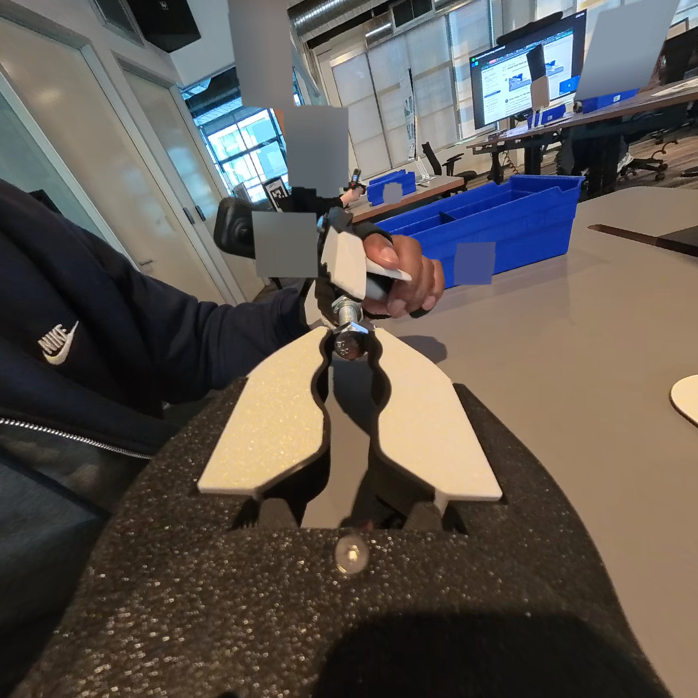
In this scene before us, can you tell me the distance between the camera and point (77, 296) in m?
0.287

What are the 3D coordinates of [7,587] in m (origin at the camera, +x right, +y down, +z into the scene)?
(-0.213, 0.149, 0.183)

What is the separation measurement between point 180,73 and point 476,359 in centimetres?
479.3

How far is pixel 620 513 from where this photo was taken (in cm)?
16.4

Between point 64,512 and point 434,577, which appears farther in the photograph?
point 64,512

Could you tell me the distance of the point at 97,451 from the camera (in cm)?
24.8

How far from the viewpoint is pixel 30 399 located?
21.8 cm

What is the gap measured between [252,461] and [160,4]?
4.722 meters

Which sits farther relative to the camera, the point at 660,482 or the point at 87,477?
the point at 87,477

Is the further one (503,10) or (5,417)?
(503,10)

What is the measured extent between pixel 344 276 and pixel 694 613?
0.222 meters

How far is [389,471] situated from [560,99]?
20.427ft

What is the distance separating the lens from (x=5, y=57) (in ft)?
5.531

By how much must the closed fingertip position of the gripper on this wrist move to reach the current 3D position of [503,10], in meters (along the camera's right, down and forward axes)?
(2.451, -5.359, 4.497)

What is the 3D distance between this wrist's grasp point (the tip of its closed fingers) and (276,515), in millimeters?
97

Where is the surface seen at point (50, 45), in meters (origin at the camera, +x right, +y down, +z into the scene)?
(-2.022, -2.057, 1.983)

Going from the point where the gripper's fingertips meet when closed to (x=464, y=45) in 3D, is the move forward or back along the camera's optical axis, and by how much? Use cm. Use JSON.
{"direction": "forward", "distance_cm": 482.3}

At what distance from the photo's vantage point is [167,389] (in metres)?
0.371

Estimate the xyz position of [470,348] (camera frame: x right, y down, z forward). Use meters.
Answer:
(0.137, 0.000, 0.331)

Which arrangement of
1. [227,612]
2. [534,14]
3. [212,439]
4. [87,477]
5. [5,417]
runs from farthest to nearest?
[534,14], [87,477], [5,417], [212,439], [227,612]

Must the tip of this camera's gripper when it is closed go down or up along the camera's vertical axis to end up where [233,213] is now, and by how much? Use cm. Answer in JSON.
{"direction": "up", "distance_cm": 10.1}

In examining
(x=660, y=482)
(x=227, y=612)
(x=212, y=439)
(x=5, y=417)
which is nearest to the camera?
(x=227, y=612)

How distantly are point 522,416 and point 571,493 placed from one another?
0.067 m

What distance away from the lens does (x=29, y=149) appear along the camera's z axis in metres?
1.761

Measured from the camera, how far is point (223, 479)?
6.5cm

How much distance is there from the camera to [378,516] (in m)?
0.206

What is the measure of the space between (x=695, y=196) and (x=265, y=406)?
0.739 metres
